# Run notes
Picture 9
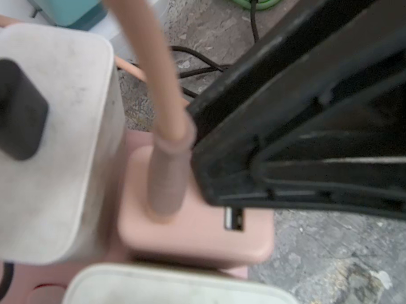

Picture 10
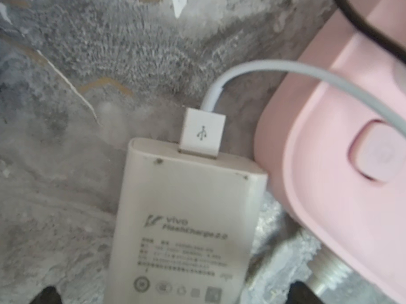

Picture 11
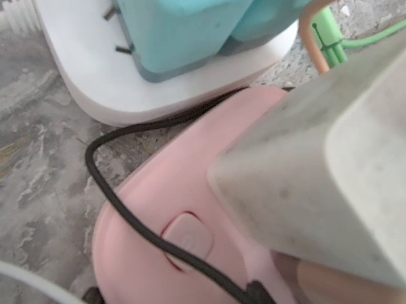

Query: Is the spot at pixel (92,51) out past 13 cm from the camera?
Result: no
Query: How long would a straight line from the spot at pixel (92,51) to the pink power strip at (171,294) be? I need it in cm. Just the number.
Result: 7.6
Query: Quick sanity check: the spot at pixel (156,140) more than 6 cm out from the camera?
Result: yes
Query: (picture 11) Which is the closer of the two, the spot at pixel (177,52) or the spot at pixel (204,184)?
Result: spot at pixel (177,52)
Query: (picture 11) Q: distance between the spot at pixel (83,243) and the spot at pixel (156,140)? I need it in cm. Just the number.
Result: 4.8
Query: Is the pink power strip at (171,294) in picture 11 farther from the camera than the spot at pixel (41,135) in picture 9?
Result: yes
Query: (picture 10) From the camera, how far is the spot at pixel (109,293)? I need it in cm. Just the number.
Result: 9.6
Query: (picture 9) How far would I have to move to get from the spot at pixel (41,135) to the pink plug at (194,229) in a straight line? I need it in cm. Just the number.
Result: 4.2
